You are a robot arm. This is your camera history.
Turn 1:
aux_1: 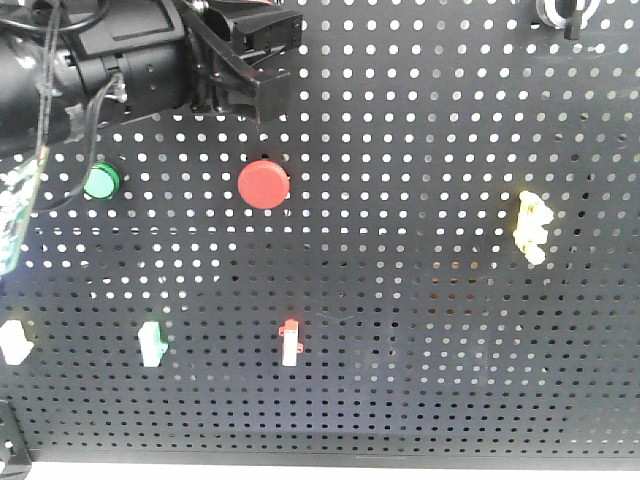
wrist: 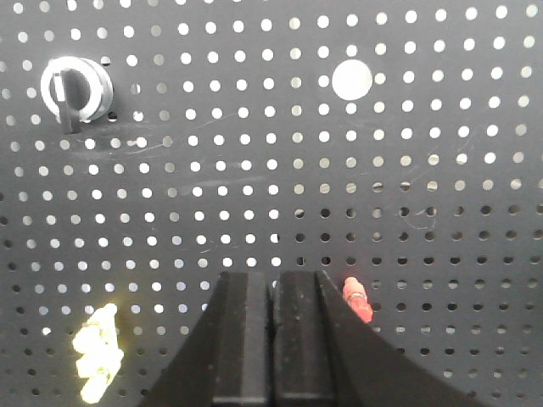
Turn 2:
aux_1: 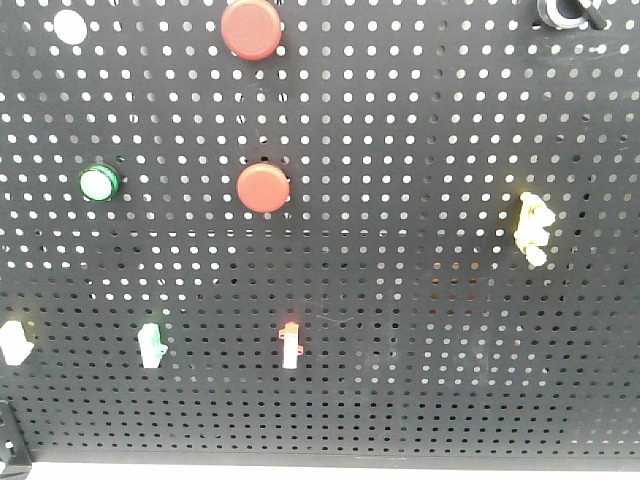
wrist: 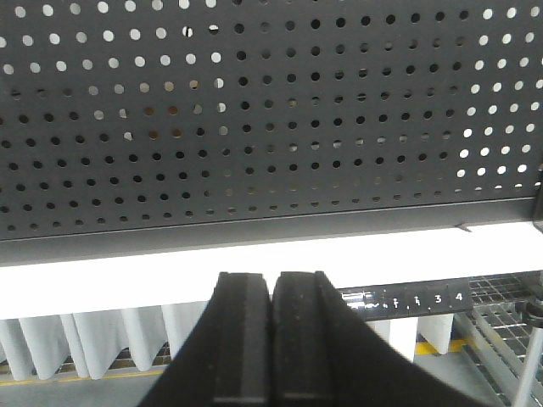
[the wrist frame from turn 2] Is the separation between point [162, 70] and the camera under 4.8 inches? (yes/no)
no
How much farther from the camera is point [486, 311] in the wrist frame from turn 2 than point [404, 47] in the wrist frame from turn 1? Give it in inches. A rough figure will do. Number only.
37
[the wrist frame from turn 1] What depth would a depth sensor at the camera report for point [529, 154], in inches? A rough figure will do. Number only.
10
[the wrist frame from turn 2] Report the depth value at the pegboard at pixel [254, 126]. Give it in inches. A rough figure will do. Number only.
12
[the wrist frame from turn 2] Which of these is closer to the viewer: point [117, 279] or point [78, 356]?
point [117, 279]
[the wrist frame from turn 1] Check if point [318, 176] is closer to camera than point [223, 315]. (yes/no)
no
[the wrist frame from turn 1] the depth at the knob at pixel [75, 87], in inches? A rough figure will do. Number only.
10
